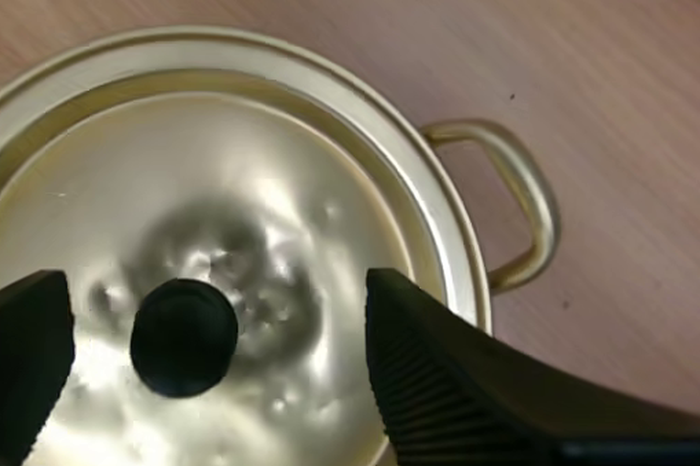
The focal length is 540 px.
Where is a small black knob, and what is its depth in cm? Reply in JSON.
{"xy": [183, 338], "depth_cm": 12.1}
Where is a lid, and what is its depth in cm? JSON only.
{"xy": [238, 183], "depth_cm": 15.7}
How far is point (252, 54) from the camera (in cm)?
15.9
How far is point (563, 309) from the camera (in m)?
0.233
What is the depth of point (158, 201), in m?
0.155
